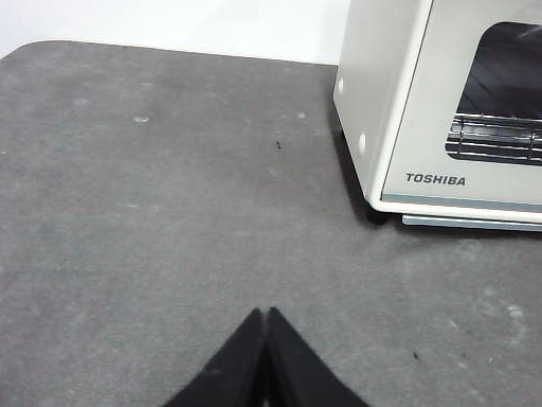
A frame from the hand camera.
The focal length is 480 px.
1. Where along the depth axis is the surface at <100, 224>, counting from the camera, in millimeters?
347 mm
2. The surface at <397, 98> and the surface at <191, 42>: which is further from the camera?
The surface at <191, 42>
3. camera to the surface at <7, 33> distance pls
Answer in millimeters.
671 mm
